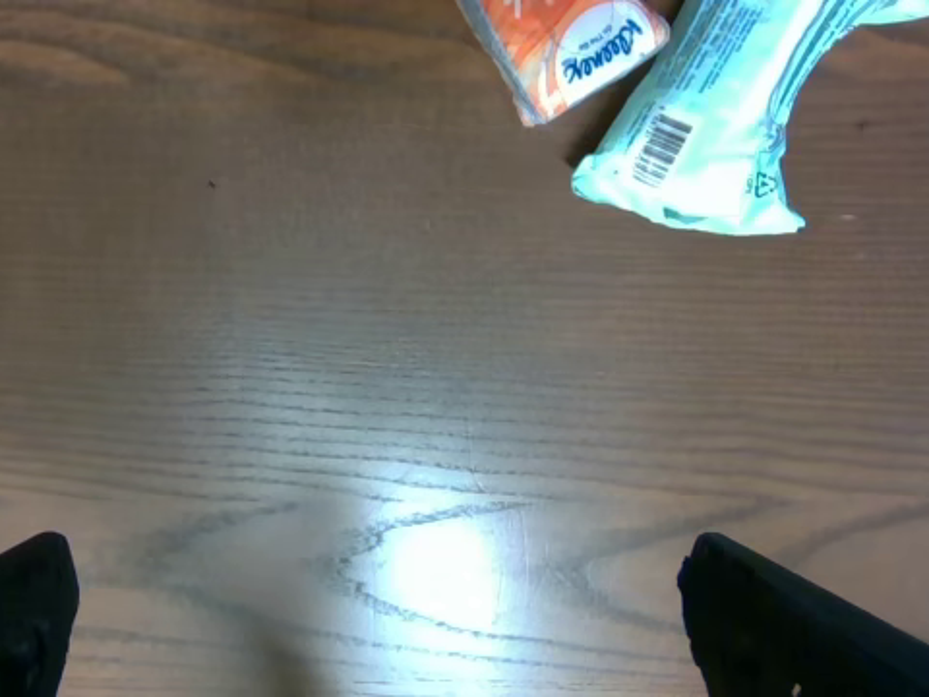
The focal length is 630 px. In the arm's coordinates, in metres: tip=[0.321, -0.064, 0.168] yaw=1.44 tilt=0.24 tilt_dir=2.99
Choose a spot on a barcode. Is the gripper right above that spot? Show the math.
Barcode: pixel (666, 132)
Spot straight below the gripper: (368, 339)
Error right in the picture ~ 0.103 m
Error up in the picture ~ 0.081 m
Picture right, in the arm's axes = (cos(yaw), sin(yaw)) = (cos(1.44), sin(1.44)) = (0.130, 0.991)
Picture up, in the arm's axes = (-sin(yaw), cos(yaw)) = (-0.991, 0.130)
Move = error right * picture right + error up * picture up = 0.103 * (0.130, 0.991) + 0.081 * (-0.991, 0.130) = (-0.067, 0.113) m
New position = tip + move = (0.321, -0.064) + (-0.067, 0.113) = (0.254, 0.049) m
Distance to move = sqrt((-0.067)**2 + 0.113**2) = 0.131 m
Lined up (within 0.02 m)? 0.131 >= 0.02, so no
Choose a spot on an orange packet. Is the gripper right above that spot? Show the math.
Orange packet: pixel (564, 45)
Spot straight below the gripper: (368, 339)
Error right in the picture ~ 0.064 m
Error up in the picture ~ 0.108 m
Picture right, in the arm's axes = (cos(yaw), sin(yaw)) = (cos(1.44), sin(1.44)) = (0.130, 0.991)
Picture up, in the arm's axes = (-sin(yaw), cos(yaw)) = (-0.991, 0.130)
Move = error right * picture right + error up * picture up = 0.064 * (0.130, 0.991) + 0.108 * (-0.991, 0.130) = (-0.099, 0.077) m
New position = tip + move = (0.321, -0.064) + (-0.099, 0.077) = (0.222, 0.013) m
Distance to move = sqrt((-0.099)**2 + 0.077**2) = 0.125 m
Lined up (within 0.02 m)? 0.125 >= 0.02, so no
